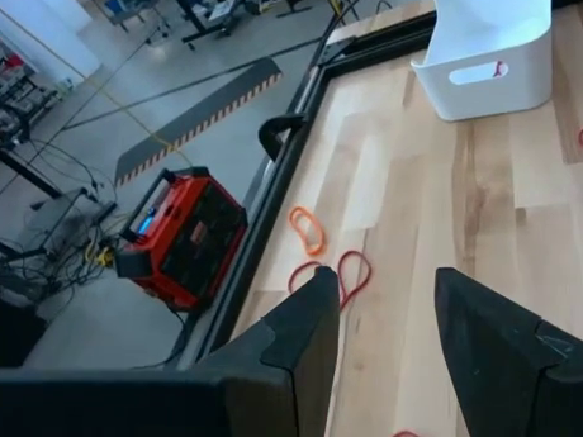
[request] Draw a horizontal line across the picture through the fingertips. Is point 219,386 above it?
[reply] No.
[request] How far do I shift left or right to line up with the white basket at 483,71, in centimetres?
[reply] 12.1 cm right, approximately.
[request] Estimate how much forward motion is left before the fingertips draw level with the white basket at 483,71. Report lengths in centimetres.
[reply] Estimated 33.7 cm.
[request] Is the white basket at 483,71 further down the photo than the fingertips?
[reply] No.
